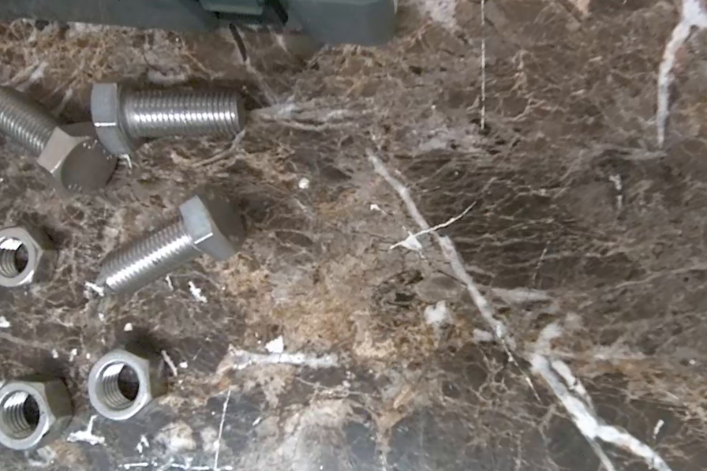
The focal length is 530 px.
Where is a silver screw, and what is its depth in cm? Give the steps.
Position in the image: (207, 230)
Edges: (115, 294), (235, 209)
Size in pixels = √((235 − 115)² + (294 − 209)²) = 147 px
Physical size ≈ 5.4 cm
Distance from the camera = focal length × physical size / size in pixels = 530 × 5.4 / 147 = 19.5 cm
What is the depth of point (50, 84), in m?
0.214
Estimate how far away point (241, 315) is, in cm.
20.4
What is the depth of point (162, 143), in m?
0.209
